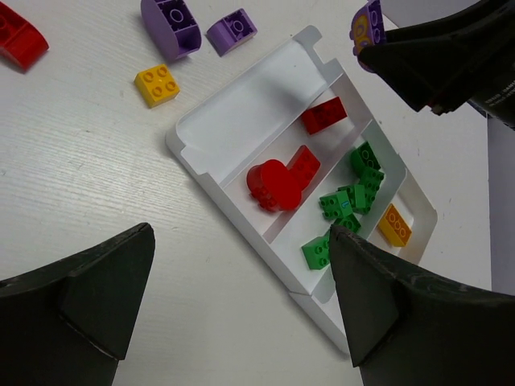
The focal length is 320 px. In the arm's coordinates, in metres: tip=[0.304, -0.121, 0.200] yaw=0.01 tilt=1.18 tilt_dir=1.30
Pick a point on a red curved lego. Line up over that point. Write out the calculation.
Red curved lego: at (22, 43)
Spot straight below the gripper: (139, 246)
Gap right in the image ≈ -0.112 m
Gap up in the image ≈ 0.161 m
Image right, in the arm's axes = (cos(yaw), sin(yaw)) = (cos(0.01), sin(0.01)) = (1.000, 0.010)
Image up, in the arm's axes = (-sin(yaw), cos(yaw)) = (-0.010, 1.000)
Move = gap right × image right + gap up × image up = -0.112 × (1.000, 0.010) + 0.161 × (-0.010, 1.000) = (-0.114, 0.160) m
Target = tip + move = (0.304, -0.121) + (-0.114, 0.160) = (0.190, 0.039) m
Distance to move = √((-0.114)² + 0.160²) = 0.196 m
Lined up before moving (within 0.02 m)? 0.196 ≥ 0.02, so no
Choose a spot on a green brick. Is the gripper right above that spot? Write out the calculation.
Green brick: at (315, 251)
Spot straight below the gripper: (139, 246)
Gap right in the image ≈ 0.202 m
Gap up in the image ≈ -0.001 m
Image right, in the arm's axes = (cos(yaw), sin(yaw)) = (cos(0.01), sin(0.01)) = (1.000, 0.010)
Image up, in the arm's axes = (-sin(yaw), cos(yaw)) = (-0.010, 1.000)
Move = gap right × image right + gap up × image up = 0.202 × (1.000, 0.010) + (-0.001) × (-0.010, 1.000) = (0.202, 0.001) m
Target = tip + move = (0.304, -0.121) + (0.202, 0.001) = (0.506, -0.120) m
Distance to move = √(0.202² + 0.001²) = 0.202 m
Lined up (within 0.02 m)? 0.202 ≥ 0.02, so no
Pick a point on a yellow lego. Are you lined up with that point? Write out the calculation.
Yellow lego: at (158, 88)
Spot straight below the gripper: (139, 246)
Gap right in the image ≈ 0.000 m
Gap up in the image ≈ 0.154 m
Image right, in the arm's axes = (cos(yaw), sin(yaw)) = (cos(0.01), sin(0.01)) = (1.000, 0.010)
Image up, in the arm's axes = (-sin(yaw), cos(yaw)) = (-0.010, 1.000)
Move = gap right × image right + gap up × image up = 0.000 × (1.000, 0.010) + 0.154 × (-0.010, 1.000) = (-0.002, 0.154) m
Target = tip + move = (0.304, -0.121) + (-0.002, 0.154) = (0.302, 0.033) m
Distance to move = √((-0.002)² + 0.154²) = 0.154 m
Lined up (within 0.02 m)? 0.154 ≥ 0.02, so no
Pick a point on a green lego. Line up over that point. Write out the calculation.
Green lego: at (364, 158)
Spot straight below the gripper: (139, 246)
Gap right in the image ≈ 0.296 m
Gap up in the image ≈ 0.133 m
Image right, in the arm's axes = (cos(yaw), sin(yaw)) = (cos(0.01), sin(0.01)) = (1.000, 0.010)
Image up, in the arm's axes = (-sin(yaw), cos(yaw)) = (-0.010, 1.000)
Move = gap right × image right + gap up × image up = 0.296 × (1.000, 0.010) + 0.133 × (-0.010, 1.000) = (0.295, 0.136) m
Target = tip + move = (0.304, -0.121) + (0.295, 0.136) = (0.599, 0.015) m
Distance to move = √(0.295² + 0.136²) = 0.325 m
Lined up before moving (within 0.02 m)? 0.325 ≥ 0.02, so no
